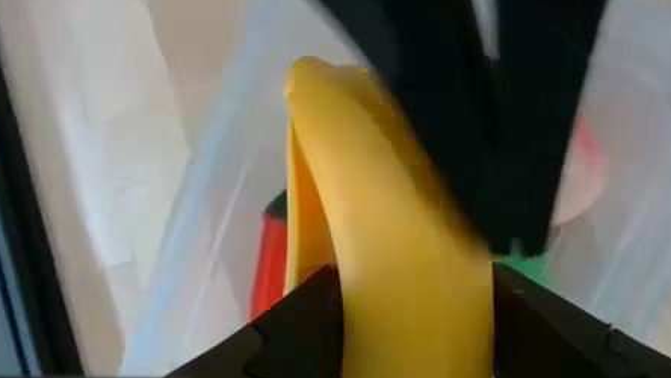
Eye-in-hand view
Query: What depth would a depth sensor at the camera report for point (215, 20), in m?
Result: 0.206
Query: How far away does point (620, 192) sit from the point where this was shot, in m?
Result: 0.143
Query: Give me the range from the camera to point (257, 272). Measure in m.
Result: 0.192
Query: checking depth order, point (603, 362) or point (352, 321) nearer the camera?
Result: point (603, 362)
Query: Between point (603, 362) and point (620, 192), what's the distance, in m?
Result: 0.101
